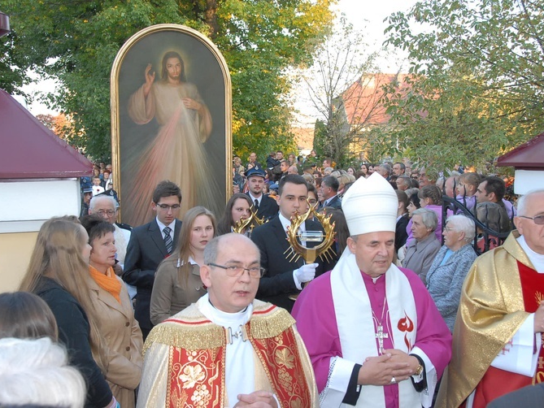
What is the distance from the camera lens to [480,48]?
24.7ft

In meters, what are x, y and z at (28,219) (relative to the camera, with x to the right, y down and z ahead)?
(-1.74, 0.11, 4.40)

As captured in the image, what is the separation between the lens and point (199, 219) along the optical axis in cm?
489

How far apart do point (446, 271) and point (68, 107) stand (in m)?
15.5

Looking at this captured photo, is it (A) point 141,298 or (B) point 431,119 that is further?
(B) point 431,119

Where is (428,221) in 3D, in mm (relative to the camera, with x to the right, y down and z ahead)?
(1596, 178, 6195)

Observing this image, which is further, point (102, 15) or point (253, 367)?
point (102, 15)

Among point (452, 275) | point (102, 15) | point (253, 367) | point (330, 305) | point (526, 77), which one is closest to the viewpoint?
point (253, 367)

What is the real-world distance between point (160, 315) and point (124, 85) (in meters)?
5.33

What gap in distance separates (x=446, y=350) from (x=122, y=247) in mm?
3812

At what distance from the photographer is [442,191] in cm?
823

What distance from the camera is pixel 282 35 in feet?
63.1

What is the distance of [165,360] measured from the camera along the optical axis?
122 inches

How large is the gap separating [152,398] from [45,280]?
938 mm

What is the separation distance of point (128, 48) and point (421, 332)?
271 inches

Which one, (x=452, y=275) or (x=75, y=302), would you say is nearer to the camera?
(x=75, y=302)

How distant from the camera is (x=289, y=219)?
5.18 meters

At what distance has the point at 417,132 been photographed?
25.9ft

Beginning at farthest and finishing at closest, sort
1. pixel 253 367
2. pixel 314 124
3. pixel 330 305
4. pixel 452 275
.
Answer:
pixel 314 124 > pixel 452 275 > pixel 330 305 > pixel 253 367

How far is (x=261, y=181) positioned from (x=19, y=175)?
5.11m

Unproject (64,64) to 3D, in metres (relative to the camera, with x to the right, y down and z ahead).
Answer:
(-6.85, -4.61, 20.33)

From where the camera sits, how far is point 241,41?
19033mm

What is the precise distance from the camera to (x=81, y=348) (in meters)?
3.24
